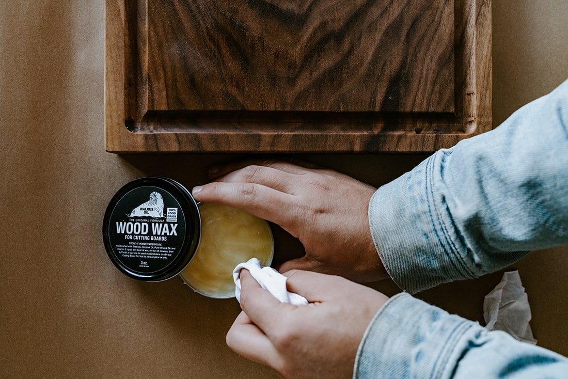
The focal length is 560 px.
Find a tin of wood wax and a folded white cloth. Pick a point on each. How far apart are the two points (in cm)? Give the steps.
Tin of wood wax: at (181, 237), depth ≈ 41.4 cm
Folded white cloth: at (267, 282), depth ≈ 38.2 cm
Difference in the image plane ≈ 7.0 cm
Depth difference = 41.4 - 38.2 = 3.2 cm
Total distance = sqrt(difference in the image plane^2 + depth difference^2) = sqrt(7.0^2 + 3.2^2) = 7.7 cm
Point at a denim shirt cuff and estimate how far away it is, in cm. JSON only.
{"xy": [415, 231], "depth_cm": 39.0}
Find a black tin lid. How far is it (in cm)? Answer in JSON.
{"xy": [152, 228], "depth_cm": 42.0}
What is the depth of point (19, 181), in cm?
45.0
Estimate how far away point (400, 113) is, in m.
0.429
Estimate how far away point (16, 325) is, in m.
0.448
